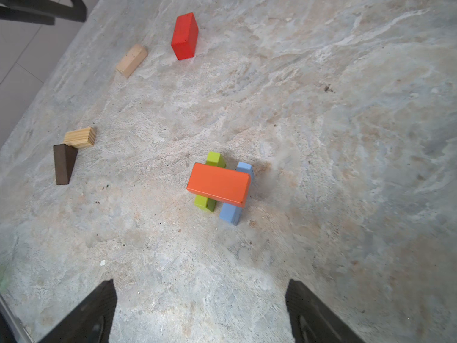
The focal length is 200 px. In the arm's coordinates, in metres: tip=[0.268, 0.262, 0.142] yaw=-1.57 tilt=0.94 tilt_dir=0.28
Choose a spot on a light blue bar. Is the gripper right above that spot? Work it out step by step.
Light blue bar: at (230, 213)
Going straight down, the gripper lands at: (242, 282)
Error right in the picture ≈ -0.001 m
Error up in the picture ≈ 0.059 m
Picture right, in the arm's axes = (cos(yaw), sin(yaw)) = (cos(-1.57), sin(-1.57)) = (0.001, -1.000)
Picture up, in the arm's axes = (-sin(yaw), cos(yaw)) = (1.000, 0.001)
Move = error right · picture right + error up · picture up = -0.001 · (0.001, -1.000) + 0.059 · (1.000, 0.001) = (0.059, 0.001) m
Goal = tip + move = (0.268, 0.262) + (0.059, 0.001) = (0.327, 0.263) m
Length of the move = √(0.059² + 0.001²) = 0.059 m
Lined up (within 0.02 m)? 0.059 ≥ 0.02, so no
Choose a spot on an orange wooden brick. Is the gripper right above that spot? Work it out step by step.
Orange wooden brick: at (218, 184)
Going straight down, the gripper lands at: (242, 282)
Error right in the picture ≈ -0.007 m
Error up in the picture ≈ 0.083 m
Picture right, in the arm's axes = (cos(yaw), sin(yaw)) = (cos(-1.57), sin(-1.57)) = (0.001, -1.000)
Picture up, in the arm's axes = (-sin(yaw), cos(yaw)) = (1.000, 0.001)
Move = error right · picture right + error up · picture up = -0.007 · (0.001, -1.000) + 0.083 · (1.000, 0.001) = (0.083, 0.007) m
Goal = tip + move = (0.268, 0.262) + (0.083, 0.007) = (0.351, 0.269) m
Length of the move = √(0.083² + 0.007²) = 0.083 m
Lined up (within 0.02 m)? 0.083 ≥ 0.02, so no
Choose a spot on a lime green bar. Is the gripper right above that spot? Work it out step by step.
Lime green bar: at (215, 159)
Going straight down, the gripper lands at: (242, 282)
Error right in the picture ≈ -0.014 m
Error up in the picture ≈ 0.117 m
Picture right, in the arm's axes = (cos(yaw), sin(yaw)) = (cos(-1.57), sin(-1.57)) = (0.001, -1.000)
Picture up, in the arm's axes = (-sin(yaw), cos(yaw)) = (1.000, 0.001)
Move = error right · picture right + error up · picture up = -0.014 · (0.001, -1.000) + 0.117 · (1.000, 0.001) = (0.117, 0.014) m
Goal = tip + move = (0.268, 0.262) + (0.117, 0.014) = (0.385, 0.276) m
Length of the move = √(0.117² + 0.014²) = 0.118 m
Lined up (within 0.02 m)? 0.118 ≥ 0.02, so no
